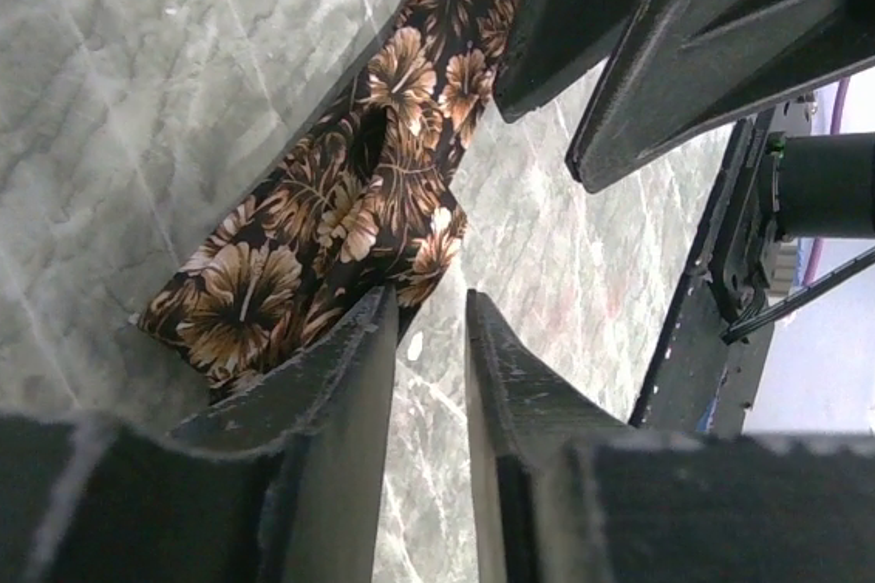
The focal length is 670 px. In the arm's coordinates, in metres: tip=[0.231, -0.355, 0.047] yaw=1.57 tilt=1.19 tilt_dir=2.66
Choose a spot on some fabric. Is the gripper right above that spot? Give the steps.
Fabric: at (347, 225)
Going straight down, the gripper lands at: (332, 299)
Offset right in the picture ≈ -0.013 m (measured parallel to the ground, though from here the point appears right of the landing spot)
Offset up in the picture ≈ 0.017 m
Picture right, in the arm's axes = (cos(yaw), sin(yaw)) = (cos(1.57), sin(1.57)) = (0.001, 1.000)
Picture up, in the arm's axes = (-sin(yaw), cos(yaw)) = (-1.000, 0.001)
Move = offset right × picture right + offset up × picture up = -0.013 × (0.001, 1.000) + 0.017 × (-1.000, 0.001) = (-0.017, -0.013) m
New position = tip + move = (0.231, -0.355) + (-0.017, -0.013) = (0.214, -0.368) m
Length of the move = √((-0.017)² + (-0.013)²) = 0.021 m
Lined up (within 0.02 m)? 0.021 ≥ 0.02, so no
